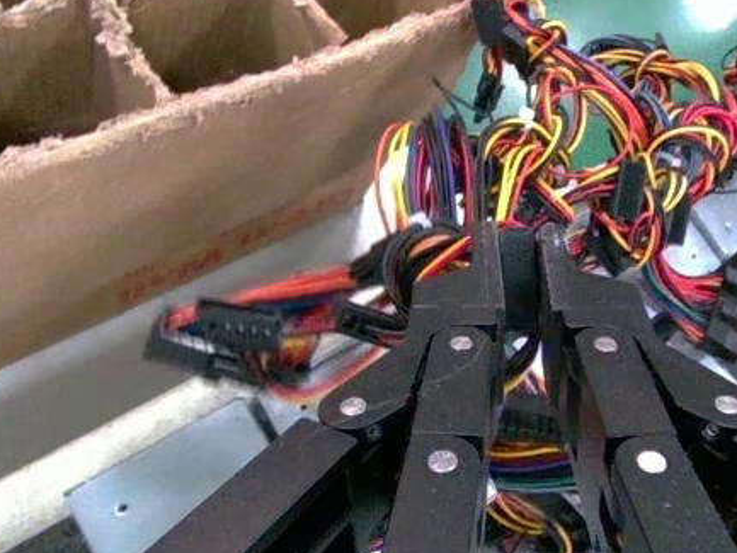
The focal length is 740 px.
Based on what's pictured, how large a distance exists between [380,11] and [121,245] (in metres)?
0.22

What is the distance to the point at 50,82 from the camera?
15.57 inches

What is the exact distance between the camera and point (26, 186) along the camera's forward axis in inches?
12.21

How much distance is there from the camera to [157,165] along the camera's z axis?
0.35 metres

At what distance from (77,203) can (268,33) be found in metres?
0.15

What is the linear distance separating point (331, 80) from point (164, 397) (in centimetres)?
16.6

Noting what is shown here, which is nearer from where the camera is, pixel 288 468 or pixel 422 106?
pixel 288 468

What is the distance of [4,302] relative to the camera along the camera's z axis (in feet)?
1.32

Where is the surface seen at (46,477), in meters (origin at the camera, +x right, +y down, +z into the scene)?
(-0.125, 0.078, 0.314)

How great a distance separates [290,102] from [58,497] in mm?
197

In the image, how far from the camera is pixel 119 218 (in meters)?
0.38

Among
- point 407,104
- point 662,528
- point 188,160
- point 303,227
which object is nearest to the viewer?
point 662,528

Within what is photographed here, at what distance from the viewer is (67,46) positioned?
379 mm

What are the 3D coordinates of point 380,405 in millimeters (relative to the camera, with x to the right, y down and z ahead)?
(2, 18, 103)

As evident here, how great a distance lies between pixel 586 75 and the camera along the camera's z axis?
0.36 meters

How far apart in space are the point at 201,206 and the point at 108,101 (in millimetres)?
72

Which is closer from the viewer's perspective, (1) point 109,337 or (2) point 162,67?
(2) point 162,67

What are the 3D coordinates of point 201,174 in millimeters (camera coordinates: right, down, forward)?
(-82, -51, 384)

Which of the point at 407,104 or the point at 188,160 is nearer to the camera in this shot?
the point at 188,160

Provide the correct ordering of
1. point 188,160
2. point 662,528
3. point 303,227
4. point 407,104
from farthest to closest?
1. point 303,227
2. point 407,104
3. point 188,160
4. point 662,528

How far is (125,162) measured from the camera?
0.33m

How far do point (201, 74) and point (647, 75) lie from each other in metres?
0.27

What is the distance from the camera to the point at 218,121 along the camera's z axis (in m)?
0.34
